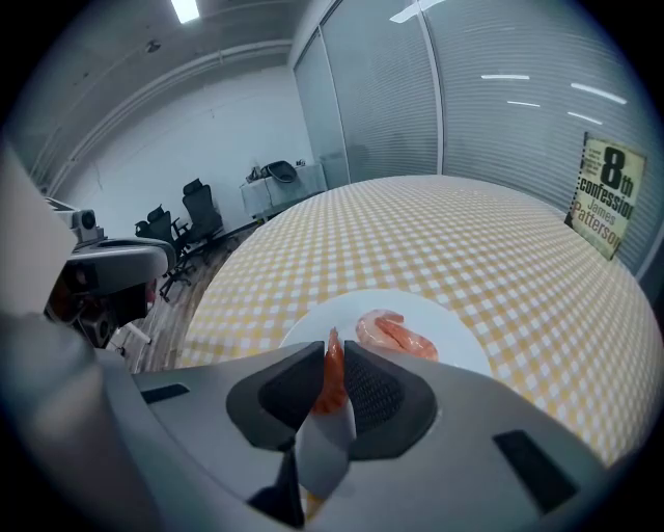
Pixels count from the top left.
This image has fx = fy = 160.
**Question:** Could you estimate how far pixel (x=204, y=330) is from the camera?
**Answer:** The depth is 14.7 centimeters.

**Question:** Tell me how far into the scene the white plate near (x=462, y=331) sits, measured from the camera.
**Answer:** I'd estimate 9.2 centimeters.

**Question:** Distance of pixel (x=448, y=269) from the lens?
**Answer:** About 15.4 centimeters from the camera.

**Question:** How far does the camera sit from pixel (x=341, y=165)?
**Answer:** Pixel (x=341, y=165) sits about 165.1 centimeters away.

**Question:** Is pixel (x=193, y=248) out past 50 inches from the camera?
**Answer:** Yep.

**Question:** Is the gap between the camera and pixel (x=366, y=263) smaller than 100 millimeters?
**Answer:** Nope.

